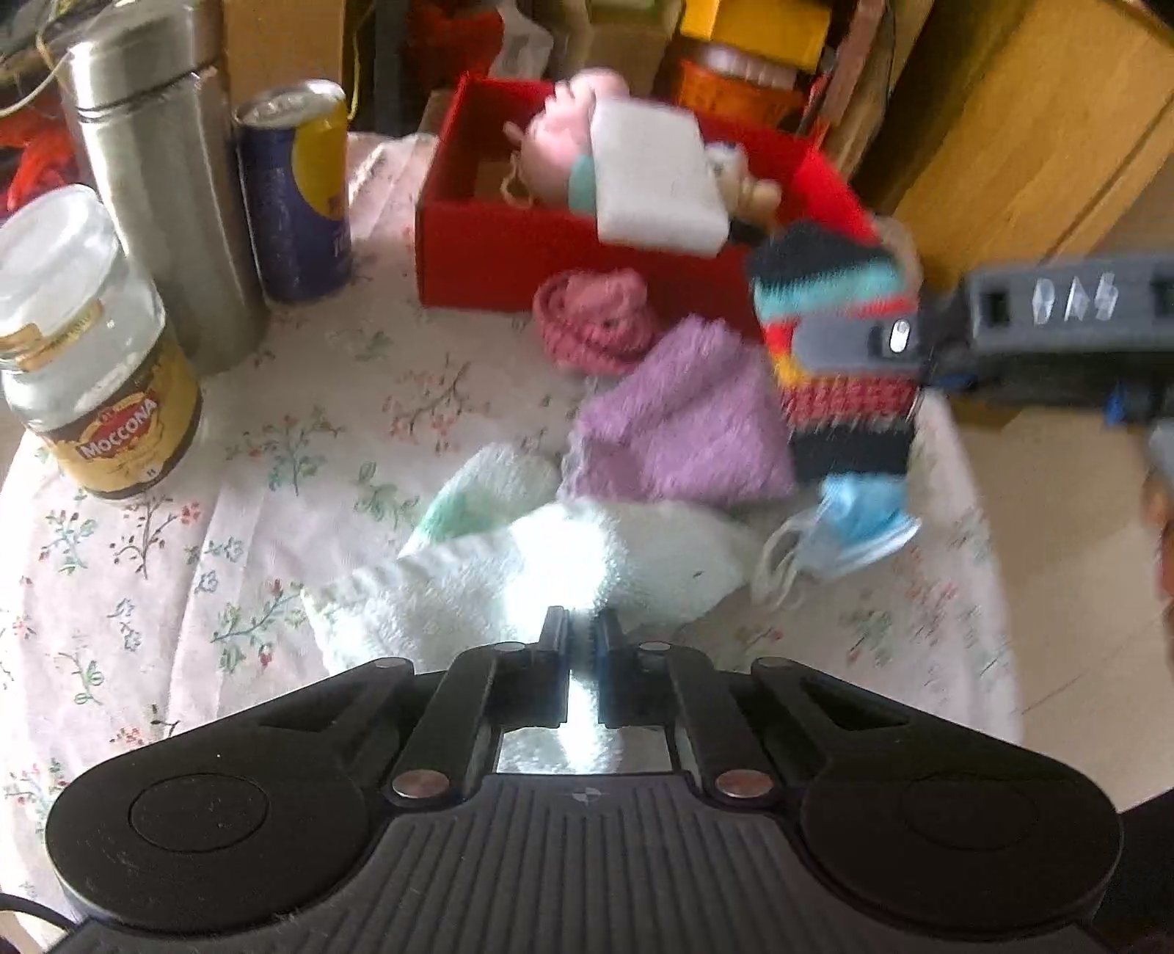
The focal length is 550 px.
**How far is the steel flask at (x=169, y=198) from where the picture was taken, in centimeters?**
14.1 centimeters

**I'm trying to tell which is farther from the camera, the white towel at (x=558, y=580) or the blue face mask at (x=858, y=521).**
The blue face mask

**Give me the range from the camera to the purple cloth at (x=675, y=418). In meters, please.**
0.238 meters

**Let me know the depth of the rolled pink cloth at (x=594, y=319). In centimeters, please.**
23.6 centimeters

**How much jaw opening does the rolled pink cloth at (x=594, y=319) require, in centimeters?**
5.3 centimeters

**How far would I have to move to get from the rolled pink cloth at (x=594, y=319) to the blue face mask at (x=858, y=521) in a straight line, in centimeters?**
16.0 centimeters

